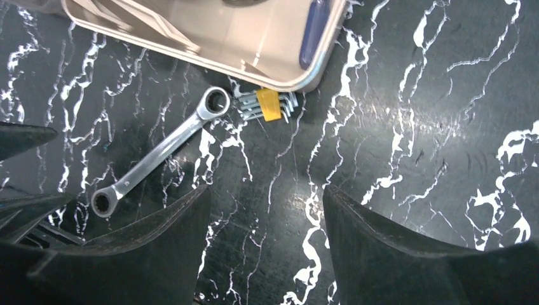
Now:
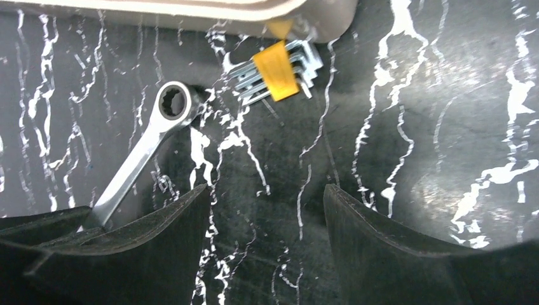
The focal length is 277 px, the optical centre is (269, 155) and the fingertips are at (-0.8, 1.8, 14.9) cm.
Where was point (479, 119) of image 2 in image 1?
[378, 150]
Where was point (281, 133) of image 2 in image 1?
[266, 142]
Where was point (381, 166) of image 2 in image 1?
[324, 170]
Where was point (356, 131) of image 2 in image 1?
[312, 147]
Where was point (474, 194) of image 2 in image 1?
[371, 191]
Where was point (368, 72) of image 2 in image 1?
[324, 114]
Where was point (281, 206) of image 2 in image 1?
[258, 190]
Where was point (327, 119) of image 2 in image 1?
[296, 138]
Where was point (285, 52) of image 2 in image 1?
[277, 92]
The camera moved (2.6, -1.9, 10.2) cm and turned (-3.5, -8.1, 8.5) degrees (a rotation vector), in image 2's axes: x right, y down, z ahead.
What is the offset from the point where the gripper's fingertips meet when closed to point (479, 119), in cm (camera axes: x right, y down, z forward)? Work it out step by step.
Same point in image 1: (378, 150)
Lens distortion: small
Without the rotation = (378, 150) rotated by (3.5, 8.1, -8.5) degrees = (423, 112)
Parallax in x = 423 − 479 = -56 px
Pixels from centre = 423 − 269 = 154 px
Depth = (focal length × move right − pixels from centre × move ahead) / parallax = (277 × 2.6 − 154 × 10.2) / (-56) = (720.2 − 1570.8) / (-56) = -850.6 / (-56) = 15.2 cm
Right of the camera ≈ 11.7 cm
Down from the camera ≈ -2.0 cm
Offset = (right, down, depth) − fingertips = (11.7, -2.0, 15.2) − (-0.8, 1.8, 14.9) = (12.5, -3.8, 0.3) cm
Is that point where the fingertips would close? no
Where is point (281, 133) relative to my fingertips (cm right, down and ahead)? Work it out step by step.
Same point in image 1: (266, 142)
Lens distortion: small
Without the rotation = (266, 142) rotated by (3.5, 8.1, -8.5) degrees = (302, 122)
Parallax in x = 302 − 281 = 21 px
Pixels from centre = 302 − 269 = 33 px
Depth = (focal length × move right − pixels from centre × move ahead) / parallax = (277 × 2.6 − 33 × 10.2) / 21 = (720.2 − 336.6) / 21 = 383.6 / 21 = 18.3 cm
Right of the camera = (x − centre x) × depth / focal length = (281 − 269) × 18.3 / 277 = 0.8 cm
Down from the camera = (y − centre y) × depth / focal length = (133 − 155) × 18.3 / 277 = -1.5 cm
Offset = (right, down, depth) − fingertips = (0.8, -1.5, 18.3) − (-0.8, 1.8, 14.9) = (1.6, -3.3, 3.4) cm
Is that point where the fingertips would close? no
